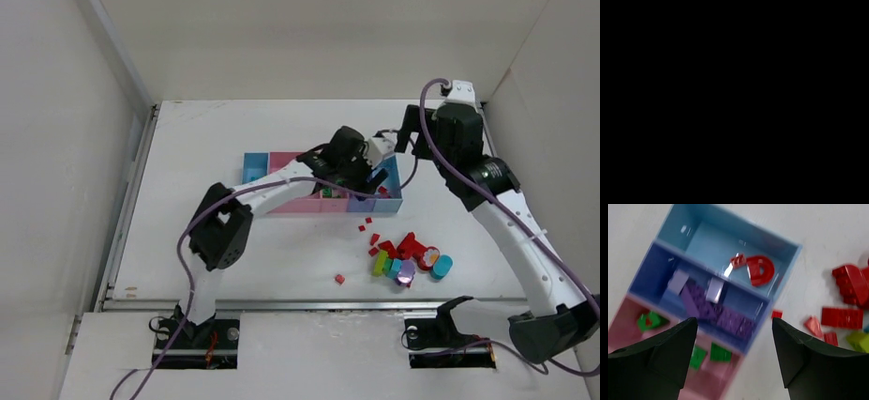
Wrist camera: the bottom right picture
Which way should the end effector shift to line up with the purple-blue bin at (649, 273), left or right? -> Left
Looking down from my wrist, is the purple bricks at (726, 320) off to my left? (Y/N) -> Y
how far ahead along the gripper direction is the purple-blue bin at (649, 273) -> 8.7 cm
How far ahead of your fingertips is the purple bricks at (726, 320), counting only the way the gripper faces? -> 5.1 cm
